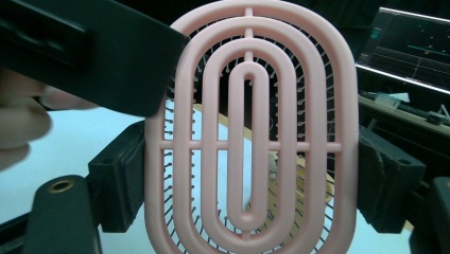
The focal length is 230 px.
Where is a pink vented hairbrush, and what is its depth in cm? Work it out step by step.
Pixel: (266, 55)
Edges: (145, 127), (357, 127)
Apparent span = 357 - 145 = 212 px
Real span ≈ 7.0 cm
Depth = focal length × real span / apparent span = 230 × 7.0 / 212 = 7.6 cm
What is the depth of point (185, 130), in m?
0.077
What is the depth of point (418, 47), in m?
1.255
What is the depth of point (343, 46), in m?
0.077
